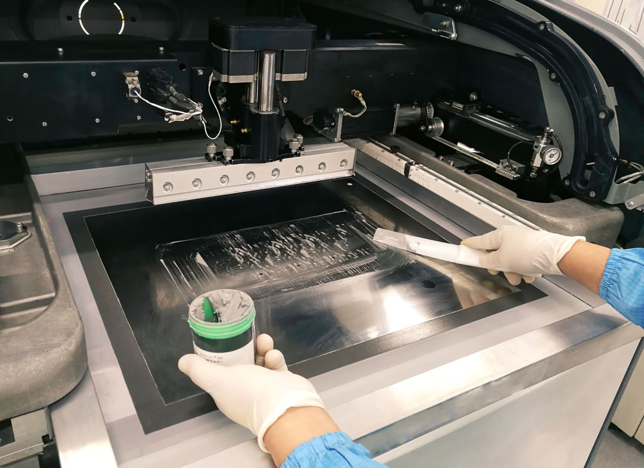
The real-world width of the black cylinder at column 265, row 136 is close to 44 mm.
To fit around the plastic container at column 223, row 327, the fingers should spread 76 mm.
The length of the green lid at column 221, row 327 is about 68 mm.
